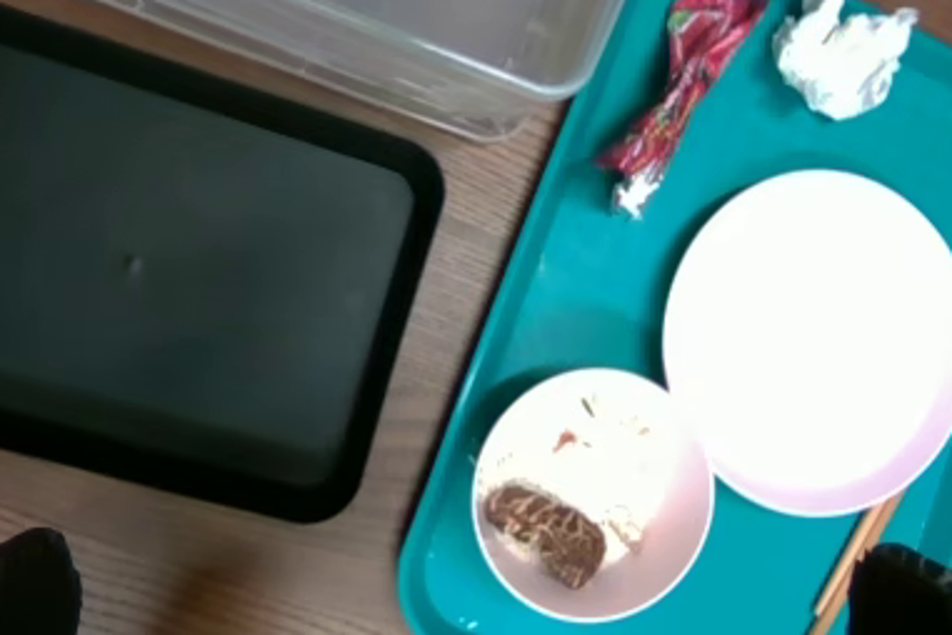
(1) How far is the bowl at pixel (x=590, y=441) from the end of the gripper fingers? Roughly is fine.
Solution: About 33 cm.
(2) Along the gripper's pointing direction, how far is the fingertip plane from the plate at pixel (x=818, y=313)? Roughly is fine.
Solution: About 33 cm.
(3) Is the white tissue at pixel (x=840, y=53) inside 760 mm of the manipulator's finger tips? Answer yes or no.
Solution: Yes.
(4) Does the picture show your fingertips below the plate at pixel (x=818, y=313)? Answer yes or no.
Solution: Yes.
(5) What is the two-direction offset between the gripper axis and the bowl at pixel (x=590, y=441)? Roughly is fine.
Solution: Right by 6 cm; down by 18 cm.
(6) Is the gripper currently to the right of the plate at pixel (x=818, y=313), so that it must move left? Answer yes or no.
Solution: No.
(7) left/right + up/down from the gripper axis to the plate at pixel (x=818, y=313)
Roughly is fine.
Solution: Right by 20 cm; down by 14 cm.
